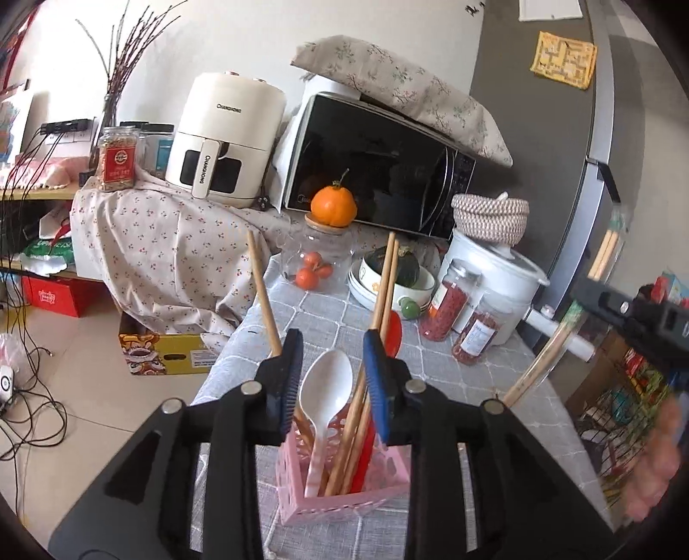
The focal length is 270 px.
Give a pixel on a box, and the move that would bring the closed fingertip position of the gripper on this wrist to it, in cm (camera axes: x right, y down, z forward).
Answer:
(162, 348), offset (-39.0, 14.3, 37.0)

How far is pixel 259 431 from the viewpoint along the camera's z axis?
0.212 ft

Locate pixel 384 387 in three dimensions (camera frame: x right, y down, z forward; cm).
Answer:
(1.7, 3.8, 7.9)

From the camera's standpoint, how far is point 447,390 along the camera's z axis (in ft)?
1.106

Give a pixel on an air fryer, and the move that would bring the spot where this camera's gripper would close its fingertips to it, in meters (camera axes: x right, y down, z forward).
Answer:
[223, 141], offset (-0.219, -0.296, 0.326)

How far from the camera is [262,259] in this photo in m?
0.543

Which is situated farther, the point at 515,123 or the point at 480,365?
the point at 515,123

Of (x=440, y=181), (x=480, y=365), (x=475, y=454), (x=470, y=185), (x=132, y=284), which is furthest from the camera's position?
(x=470, y=185)

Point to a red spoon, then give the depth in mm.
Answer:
[394,331], 183 mm

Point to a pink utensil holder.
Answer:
(345, 481)

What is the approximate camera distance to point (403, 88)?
17.07 inches

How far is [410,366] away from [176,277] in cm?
47.5

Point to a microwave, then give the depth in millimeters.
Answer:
(380, 167), 536 millimeters

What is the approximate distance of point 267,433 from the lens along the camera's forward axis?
0.065 metres

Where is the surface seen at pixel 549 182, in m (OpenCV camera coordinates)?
(0.594, -0.242, 0.514)

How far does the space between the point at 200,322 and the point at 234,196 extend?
0.289 metres

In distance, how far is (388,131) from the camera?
19.40 inches

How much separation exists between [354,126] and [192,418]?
53.2 centimetres

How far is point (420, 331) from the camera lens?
462mm

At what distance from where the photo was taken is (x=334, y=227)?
460 millimetres

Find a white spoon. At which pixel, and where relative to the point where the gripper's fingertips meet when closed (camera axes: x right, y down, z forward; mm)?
[325, 388], offset (-4, 40, 27)

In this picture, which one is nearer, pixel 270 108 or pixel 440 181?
pixel 270 108

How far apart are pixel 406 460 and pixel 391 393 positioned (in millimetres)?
107
